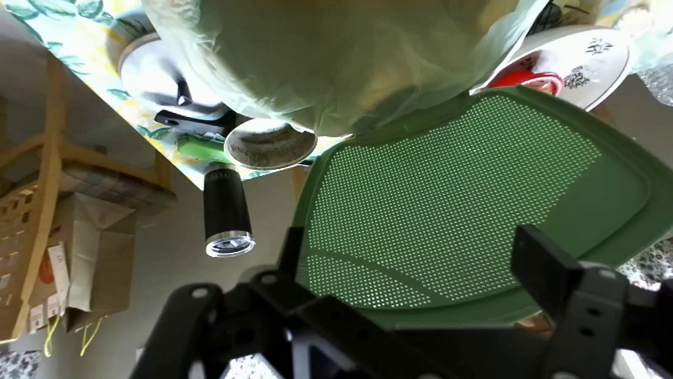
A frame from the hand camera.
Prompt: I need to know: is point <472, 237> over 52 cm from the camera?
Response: no

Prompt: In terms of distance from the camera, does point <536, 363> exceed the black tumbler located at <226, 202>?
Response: no

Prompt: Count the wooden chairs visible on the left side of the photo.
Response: There is one wooden chair.

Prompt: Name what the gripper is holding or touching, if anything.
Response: A green perforated plastic object

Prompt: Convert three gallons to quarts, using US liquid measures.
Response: Three US gallons equal 12 quarts.

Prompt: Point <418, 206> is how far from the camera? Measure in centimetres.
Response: 31.5 cm

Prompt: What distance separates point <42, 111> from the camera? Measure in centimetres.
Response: 144.0 cm

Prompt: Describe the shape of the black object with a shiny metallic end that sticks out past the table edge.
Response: It is cylindrical.

